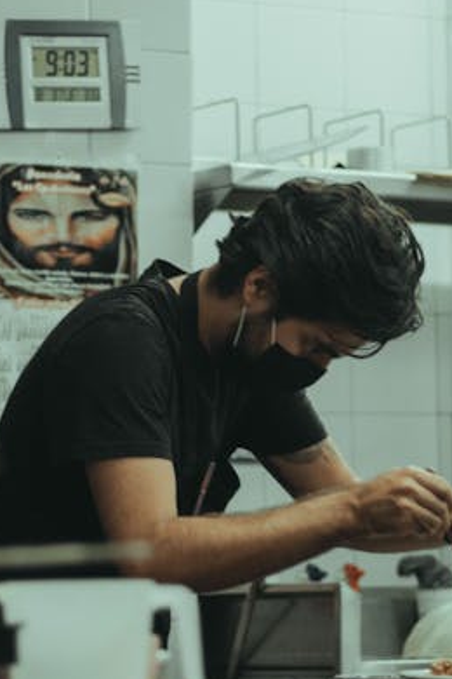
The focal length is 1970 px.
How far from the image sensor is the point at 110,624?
1631mm

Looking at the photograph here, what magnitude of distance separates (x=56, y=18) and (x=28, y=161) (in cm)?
30

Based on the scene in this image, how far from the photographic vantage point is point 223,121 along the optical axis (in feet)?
16.7

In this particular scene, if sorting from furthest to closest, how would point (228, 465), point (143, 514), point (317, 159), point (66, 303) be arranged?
point (317, 159) > point (66, 303) > point (228, 465) > point (143, 514)

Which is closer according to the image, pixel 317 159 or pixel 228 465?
pixel 228 465

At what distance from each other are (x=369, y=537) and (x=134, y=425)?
13.0 inches

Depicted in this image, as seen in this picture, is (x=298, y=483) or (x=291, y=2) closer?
(x=298, y=483)

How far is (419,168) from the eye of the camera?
528 centimetres

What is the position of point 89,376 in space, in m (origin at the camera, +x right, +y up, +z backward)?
(-0.17, -0.05, -2.42)

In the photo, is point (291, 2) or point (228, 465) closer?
point (228, 465)

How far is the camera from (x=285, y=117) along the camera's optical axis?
5.16 m

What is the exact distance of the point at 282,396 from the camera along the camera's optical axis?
9.42 ft

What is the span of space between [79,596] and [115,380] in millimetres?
807

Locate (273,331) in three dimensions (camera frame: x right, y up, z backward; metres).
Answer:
(0.06, 0.01, -2.64)

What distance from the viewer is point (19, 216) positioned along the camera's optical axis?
3890mm

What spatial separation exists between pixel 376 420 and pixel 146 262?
1.36 m

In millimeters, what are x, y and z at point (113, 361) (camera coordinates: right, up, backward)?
(-139, -27, -2446)

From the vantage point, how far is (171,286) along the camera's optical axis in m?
2.66

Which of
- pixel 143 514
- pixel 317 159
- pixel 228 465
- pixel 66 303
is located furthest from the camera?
pixel 317 159

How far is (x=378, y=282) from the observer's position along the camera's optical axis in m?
2.57

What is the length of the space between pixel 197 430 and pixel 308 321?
8.2 inches

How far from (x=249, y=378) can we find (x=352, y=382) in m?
2.43

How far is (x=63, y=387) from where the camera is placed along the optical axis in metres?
2.42
